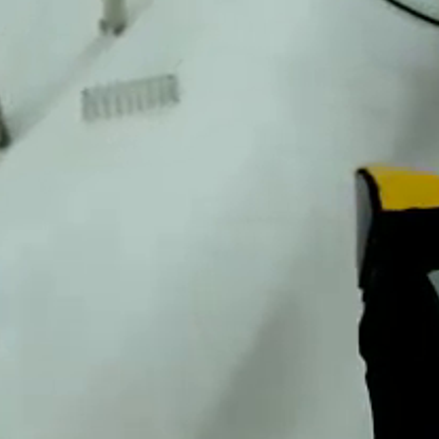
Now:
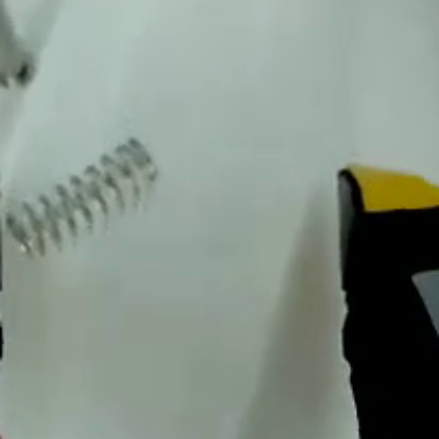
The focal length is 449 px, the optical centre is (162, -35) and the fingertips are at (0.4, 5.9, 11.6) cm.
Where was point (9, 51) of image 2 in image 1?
[116, 12]
